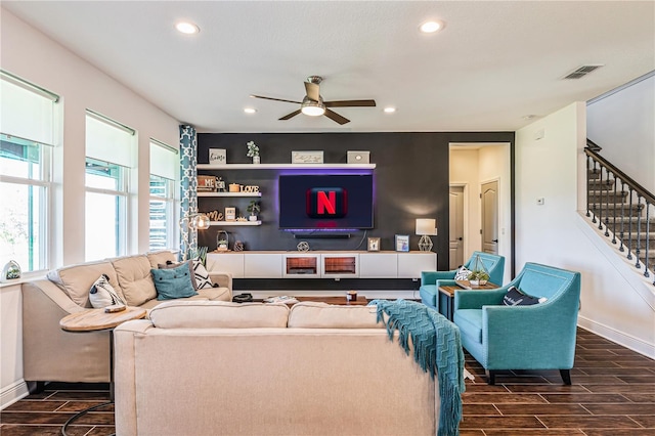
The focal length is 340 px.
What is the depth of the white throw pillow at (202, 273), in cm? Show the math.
Endpoints: (198, 257), (204, 289)
True size ≈ 41.1 cm
Size in pixels = √((204 - 198)² + (289 - 257)²) = 33 px
Depth = focal length × true size / size in pixels = 340 × 41.1 / 33 = 423.5 cm
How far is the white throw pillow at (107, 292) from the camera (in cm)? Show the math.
Endpoints: (88, 300), (124, 300)
True size ≈ 30.4 cm
Size in pixels = 124 - 88 = 36 px
Depth = focal length × true size / size in pixels = 340 × 30.4 / 36 = 287.1 cm
